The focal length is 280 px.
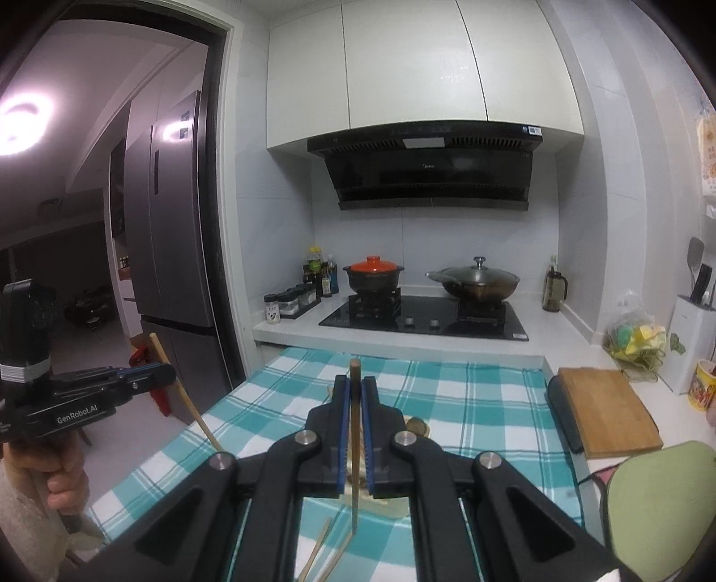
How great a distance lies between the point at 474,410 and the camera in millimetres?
575

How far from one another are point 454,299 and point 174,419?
6.488 feet

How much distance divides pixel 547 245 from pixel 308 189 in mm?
1229

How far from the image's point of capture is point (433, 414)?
0.58 metres

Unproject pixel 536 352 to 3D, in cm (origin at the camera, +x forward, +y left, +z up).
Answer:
(68.6, -54.8, -12.8)

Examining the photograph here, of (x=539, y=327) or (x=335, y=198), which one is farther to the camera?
(x=335, y=198)

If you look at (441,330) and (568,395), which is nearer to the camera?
(568,395)

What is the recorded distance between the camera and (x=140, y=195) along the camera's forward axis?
1.04 metres

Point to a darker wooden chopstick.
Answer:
(355, 372)

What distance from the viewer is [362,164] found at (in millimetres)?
1048

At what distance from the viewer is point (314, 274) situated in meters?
1.34

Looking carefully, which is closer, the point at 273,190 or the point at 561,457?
the point at 561,457

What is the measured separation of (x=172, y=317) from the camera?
3.813ft

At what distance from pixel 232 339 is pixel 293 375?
0.36 meters

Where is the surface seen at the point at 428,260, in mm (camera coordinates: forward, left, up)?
(1281, -359, 236)

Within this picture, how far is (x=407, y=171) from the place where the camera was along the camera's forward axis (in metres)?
1.02

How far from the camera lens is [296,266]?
1.28m

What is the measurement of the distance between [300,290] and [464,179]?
0.84 m
